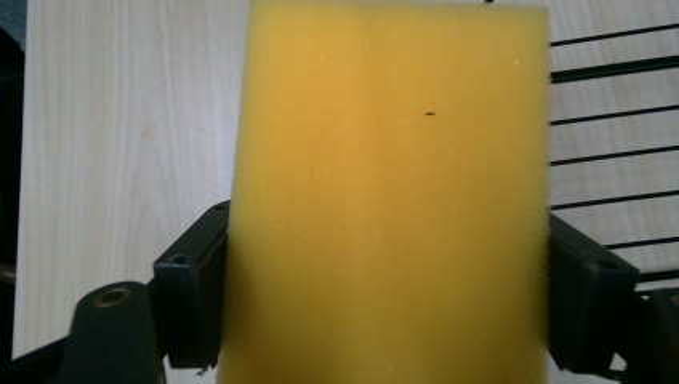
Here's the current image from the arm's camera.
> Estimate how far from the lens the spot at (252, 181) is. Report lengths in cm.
Somewhere near 7.3 centimetres.
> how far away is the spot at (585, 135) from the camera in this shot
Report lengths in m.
Close to 0.175 metres.
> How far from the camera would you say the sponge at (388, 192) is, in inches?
It's roughly 2.8 inches from the lens.
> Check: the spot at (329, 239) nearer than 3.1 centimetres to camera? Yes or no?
No
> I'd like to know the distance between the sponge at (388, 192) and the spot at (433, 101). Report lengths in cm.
About 2.1 centimetres.
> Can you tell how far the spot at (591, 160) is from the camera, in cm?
I'd estimate 17.3 centimetres.
